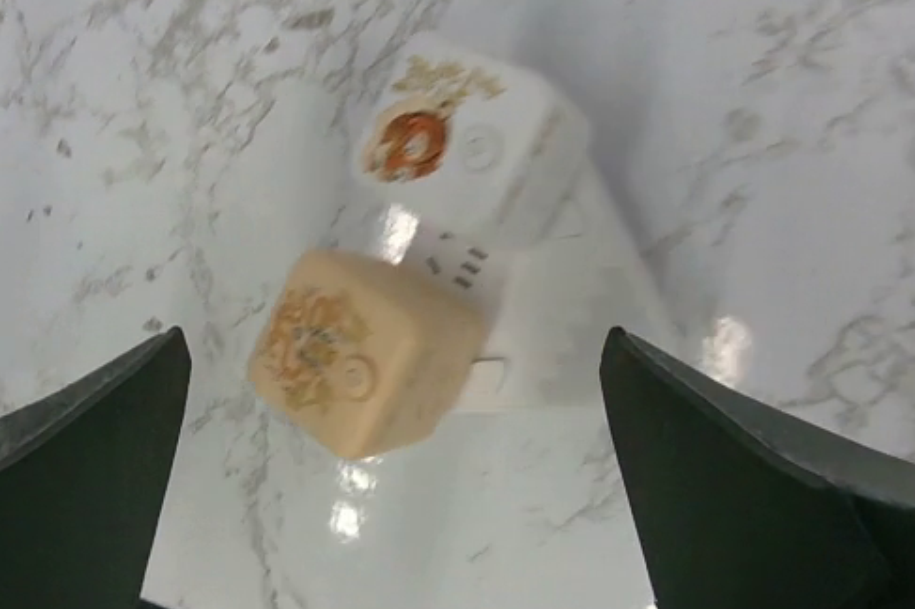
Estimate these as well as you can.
Along the approach axis, how far is the white cube at 455,143 ahead of the jaws? I need it in metres.
=> About 0.092 m
The peach cube at 359,348 — left of the gripper or not?
=> Yes
Based on this wrist cam shot, is the white cube at 455,143 left of where the TCP is now?
=> No
The peach cube at 359,348 — depth? I need it in metres.
=> About 0.239 m
